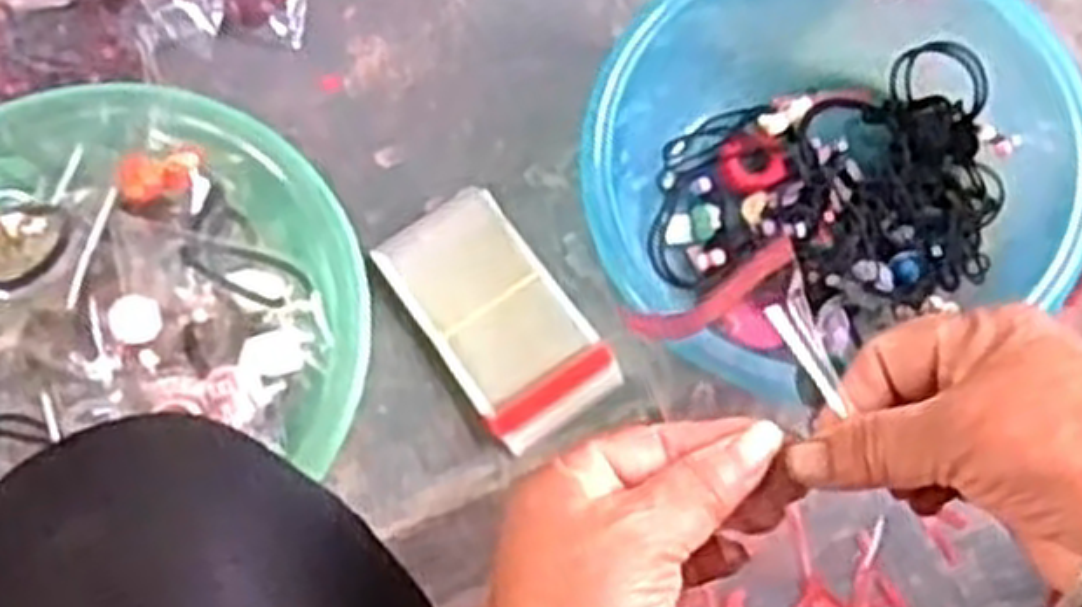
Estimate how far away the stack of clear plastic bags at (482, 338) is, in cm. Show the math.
Edge pixels: (430, 212), (572, 421)
Real size ≈ 12.2 cm
Apparent size = √((572 - 430)² + (421 - 212)²) = 253 px
Focal length ≈ 1380 px
Distance from the camera = focal length × real size / apparent size = 1380 × 12.2 / 253 = 66.5 cm
